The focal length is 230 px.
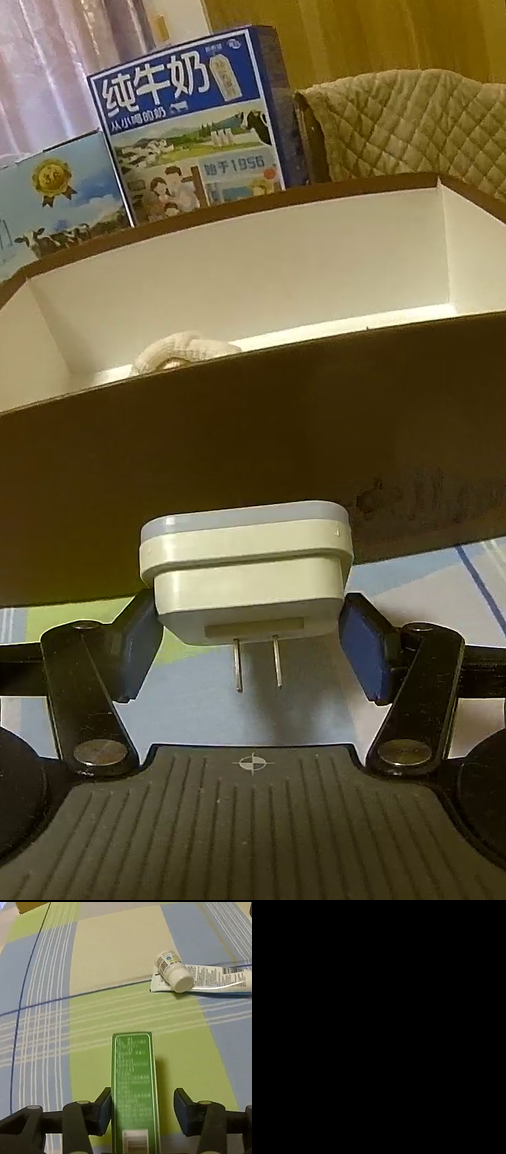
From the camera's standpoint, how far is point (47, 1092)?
0.213m

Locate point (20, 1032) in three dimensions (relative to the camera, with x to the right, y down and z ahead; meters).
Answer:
(-0.130, 0.004, 0.257)

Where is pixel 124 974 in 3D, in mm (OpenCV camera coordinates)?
(-2, -66, 278)

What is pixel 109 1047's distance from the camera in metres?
0.229

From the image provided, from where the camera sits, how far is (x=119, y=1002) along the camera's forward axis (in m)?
0.257

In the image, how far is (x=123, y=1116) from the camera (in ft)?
0.431

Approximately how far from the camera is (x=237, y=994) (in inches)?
9.13

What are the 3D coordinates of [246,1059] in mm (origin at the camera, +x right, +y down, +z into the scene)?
(118, 31, 198)

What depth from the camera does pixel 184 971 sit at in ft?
0.747

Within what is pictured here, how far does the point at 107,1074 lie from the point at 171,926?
0.797 ft

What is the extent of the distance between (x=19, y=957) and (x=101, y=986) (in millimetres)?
173

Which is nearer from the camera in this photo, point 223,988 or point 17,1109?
point 17,1109

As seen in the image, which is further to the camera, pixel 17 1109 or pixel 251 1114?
pixel 17 1109

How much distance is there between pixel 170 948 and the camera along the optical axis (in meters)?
0.292

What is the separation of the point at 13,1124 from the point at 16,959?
0.324 metres

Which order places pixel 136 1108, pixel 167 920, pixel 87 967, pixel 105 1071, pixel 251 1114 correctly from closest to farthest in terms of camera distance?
pixel 251 1114
pixel 136 1108
pixel 105 1071
pixel 87 967
pixel 167 920

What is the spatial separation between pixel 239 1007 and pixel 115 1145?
196mm

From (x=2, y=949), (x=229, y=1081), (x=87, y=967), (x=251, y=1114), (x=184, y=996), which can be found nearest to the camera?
(x=251, y=1114)

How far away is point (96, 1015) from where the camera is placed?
0.827ft

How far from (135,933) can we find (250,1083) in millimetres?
257

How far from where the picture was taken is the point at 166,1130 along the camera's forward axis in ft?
0.585

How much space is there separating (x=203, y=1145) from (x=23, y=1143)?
59 mm

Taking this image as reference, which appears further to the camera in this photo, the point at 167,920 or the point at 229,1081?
the point at 167,920
